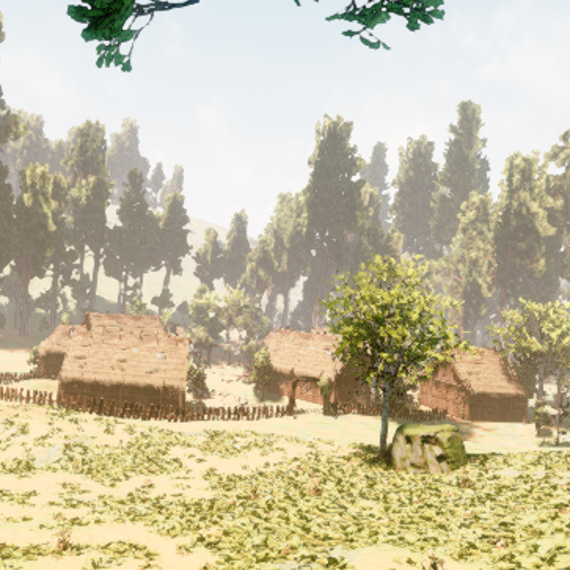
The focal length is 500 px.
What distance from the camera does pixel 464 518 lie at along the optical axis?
714 inches

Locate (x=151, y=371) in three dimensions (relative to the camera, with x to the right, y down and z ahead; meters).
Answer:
(-13.58, 8.78, 48.66)

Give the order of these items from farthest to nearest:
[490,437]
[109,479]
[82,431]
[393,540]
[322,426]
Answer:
[490,437]
[322,426]
[82,431]
[109,479]
[393,540]

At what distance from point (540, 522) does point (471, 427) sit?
41.7 metres

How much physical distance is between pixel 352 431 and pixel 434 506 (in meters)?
23.9

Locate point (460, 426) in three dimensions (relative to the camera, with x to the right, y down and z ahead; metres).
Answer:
(17.91, 15.08, 56.48)

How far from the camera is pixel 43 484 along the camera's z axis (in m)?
23.3

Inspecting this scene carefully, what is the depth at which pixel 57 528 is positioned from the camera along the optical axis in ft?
58.1

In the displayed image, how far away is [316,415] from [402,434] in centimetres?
2087

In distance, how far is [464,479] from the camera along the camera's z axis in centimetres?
2341

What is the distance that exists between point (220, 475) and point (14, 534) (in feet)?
41.8

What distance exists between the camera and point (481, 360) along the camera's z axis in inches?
2539

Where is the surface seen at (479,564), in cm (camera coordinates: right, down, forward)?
(512, 764, 1453)

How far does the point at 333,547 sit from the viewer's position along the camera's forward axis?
16.1 meters

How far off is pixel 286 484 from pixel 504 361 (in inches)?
1890

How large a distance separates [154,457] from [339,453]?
11988 millimetres

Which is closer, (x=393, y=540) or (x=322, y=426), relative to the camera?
(x=393, y=540)

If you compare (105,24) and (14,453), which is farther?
(14,453)

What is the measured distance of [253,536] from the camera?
682 inches

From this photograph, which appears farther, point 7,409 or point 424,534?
point 7,409

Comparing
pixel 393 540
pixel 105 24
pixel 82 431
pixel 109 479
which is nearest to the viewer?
pixel 105 24

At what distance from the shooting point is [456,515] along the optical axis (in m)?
18.6

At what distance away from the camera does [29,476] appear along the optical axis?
78.7 feet
